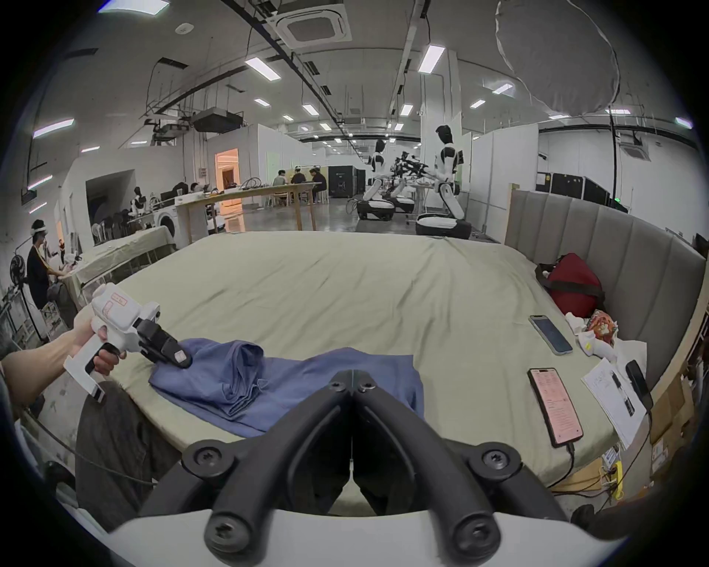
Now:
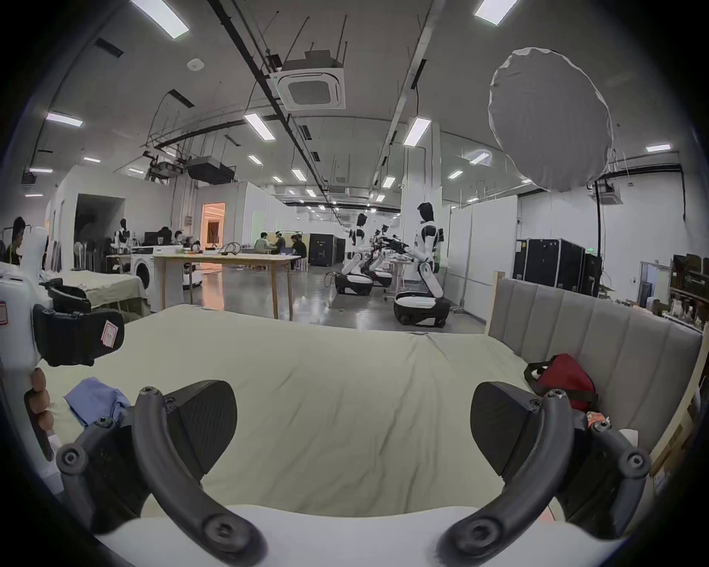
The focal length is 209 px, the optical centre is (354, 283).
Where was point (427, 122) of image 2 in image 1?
[441, 49]
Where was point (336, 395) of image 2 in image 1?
[359, 271]
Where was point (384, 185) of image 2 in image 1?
[402, 113]
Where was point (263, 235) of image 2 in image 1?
[280, 172]
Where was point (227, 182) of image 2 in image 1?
[236, 128]
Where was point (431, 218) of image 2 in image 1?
[450, 141]
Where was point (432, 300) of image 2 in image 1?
[453, 221]
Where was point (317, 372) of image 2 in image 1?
[341, 258]
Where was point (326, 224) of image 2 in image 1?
[344, 158]
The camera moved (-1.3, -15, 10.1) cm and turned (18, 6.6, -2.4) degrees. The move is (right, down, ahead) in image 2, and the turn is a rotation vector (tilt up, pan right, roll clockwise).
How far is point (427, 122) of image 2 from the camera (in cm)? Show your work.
Same point in image 1: (441, 49)
Lens distortion: too large to triangulate
Estimated depth ≈ 293.9 cm
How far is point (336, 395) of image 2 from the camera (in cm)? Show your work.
Same point in image 1: (359, 271)
Lens distortion: too large to triangulate
Estimated depth ≈ 54.1 cm
